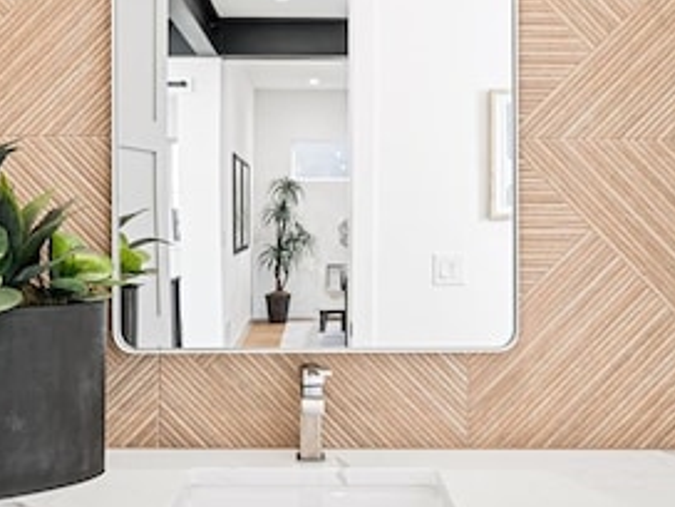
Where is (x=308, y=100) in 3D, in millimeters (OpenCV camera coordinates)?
(-47, -251, 1843)

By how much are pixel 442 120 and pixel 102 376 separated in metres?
0.69

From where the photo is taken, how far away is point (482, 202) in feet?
6.18

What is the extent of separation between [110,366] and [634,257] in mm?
908

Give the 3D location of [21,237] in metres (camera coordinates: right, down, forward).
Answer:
(-0.44, -0.02, 1.58)

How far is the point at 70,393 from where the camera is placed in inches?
63.1

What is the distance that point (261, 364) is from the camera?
1.92 m

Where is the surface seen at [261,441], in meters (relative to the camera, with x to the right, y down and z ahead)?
(-0.13, 0.32, 1.93)

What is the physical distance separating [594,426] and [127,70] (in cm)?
99

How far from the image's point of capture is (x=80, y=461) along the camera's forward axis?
1.63 meters

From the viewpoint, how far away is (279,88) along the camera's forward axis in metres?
1.84

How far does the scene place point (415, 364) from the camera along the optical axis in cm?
192

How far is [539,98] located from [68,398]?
913 millimetres

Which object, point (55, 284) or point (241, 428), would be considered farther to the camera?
point (241, 428)

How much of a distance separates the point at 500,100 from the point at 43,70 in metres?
0.77

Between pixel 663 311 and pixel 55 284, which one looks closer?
pixel 55 284

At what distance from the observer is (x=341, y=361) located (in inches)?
75.7

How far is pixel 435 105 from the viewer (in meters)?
1.88

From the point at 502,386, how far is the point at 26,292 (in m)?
0.80

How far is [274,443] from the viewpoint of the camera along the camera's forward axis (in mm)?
1931
